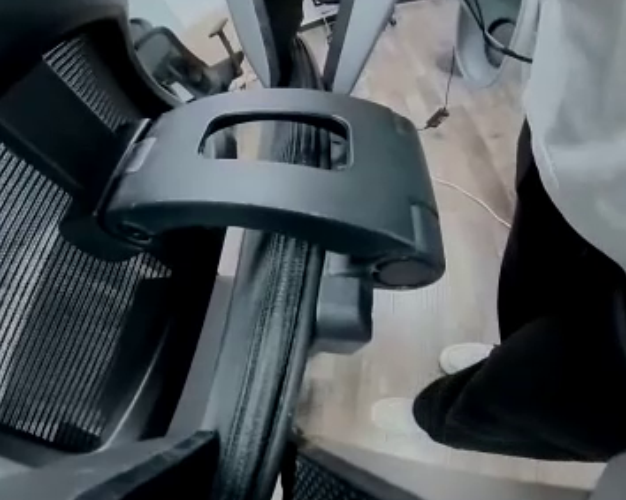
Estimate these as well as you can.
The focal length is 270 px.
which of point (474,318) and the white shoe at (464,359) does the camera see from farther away point (474,318)
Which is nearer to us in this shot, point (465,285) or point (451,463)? point (451,463)
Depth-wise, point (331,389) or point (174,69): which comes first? point (331,389)
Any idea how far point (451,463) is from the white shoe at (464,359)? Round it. 29cm
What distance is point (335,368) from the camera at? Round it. 83cm
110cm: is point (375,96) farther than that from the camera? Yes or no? yes
